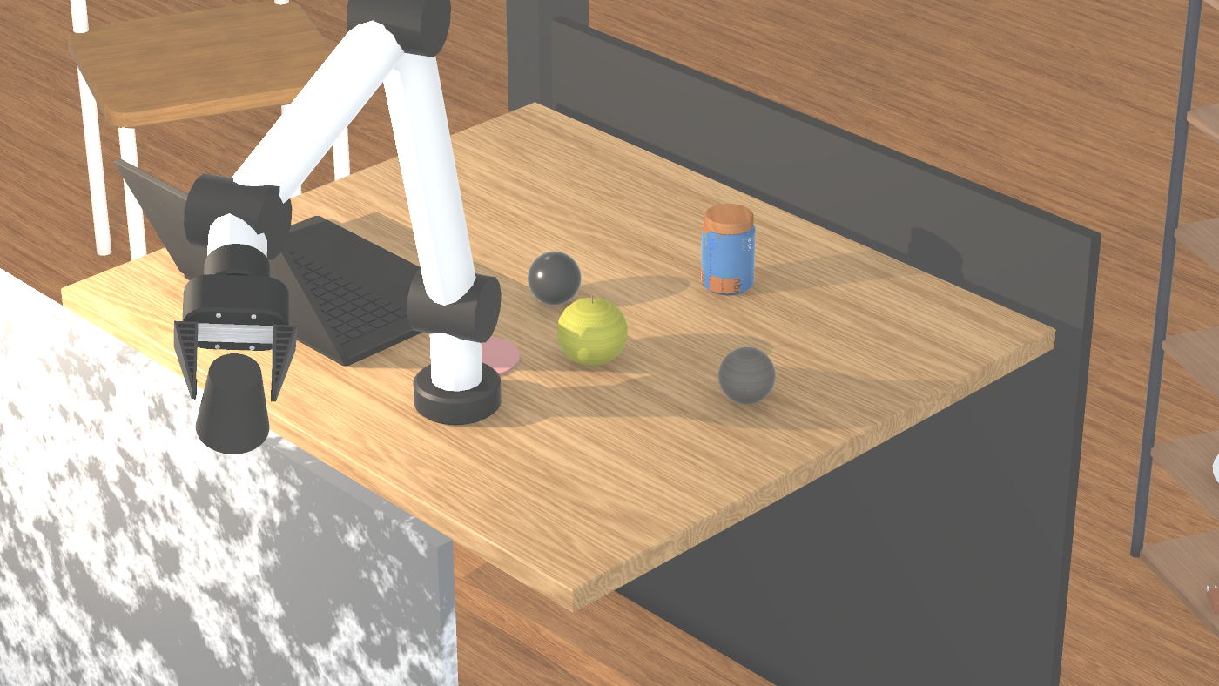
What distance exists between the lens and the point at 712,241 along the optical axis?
3416mm

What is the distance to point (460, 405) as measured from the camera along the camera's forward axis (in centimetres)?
316.4

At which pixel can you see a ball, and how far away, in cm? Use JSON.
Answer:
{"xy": [554, 278], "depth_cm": 338.9}

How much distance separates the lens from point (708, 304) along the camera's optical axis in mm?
3432

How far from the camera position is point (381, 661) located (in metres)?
2.85

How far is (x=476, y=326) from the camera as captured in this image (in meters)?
3.12

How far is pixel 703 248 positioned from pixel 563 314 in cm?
24.7

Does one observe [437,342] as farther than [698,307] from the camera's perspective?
No

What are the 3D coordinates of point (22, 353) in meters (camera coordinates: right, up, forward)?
(-0.678, -0.012, 3.198)

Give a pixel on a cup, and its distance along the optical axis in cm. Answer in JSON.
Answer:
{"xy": [233, 406], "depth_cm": 262.6}

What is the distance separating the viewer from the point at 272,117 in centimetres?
585.8

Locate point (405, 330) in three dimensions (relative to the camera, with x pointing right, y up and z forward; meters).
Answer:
(-0.247, 0.015, 3.352)

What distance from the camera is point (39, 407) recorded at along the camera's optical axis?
10.546 feet

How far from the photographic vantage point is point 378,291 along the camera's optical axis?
11.287 feet

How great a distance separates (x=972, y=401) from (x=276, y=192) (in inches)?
45.01

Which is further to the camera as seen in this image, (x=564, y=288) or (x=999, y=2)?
(x=999, y=2)

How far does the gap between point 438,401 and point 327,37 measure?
3189mm

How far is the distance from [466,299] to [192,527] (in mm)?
395

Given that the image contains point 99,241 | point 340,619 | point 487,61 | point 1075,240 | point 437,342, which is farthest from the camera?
point 487,61
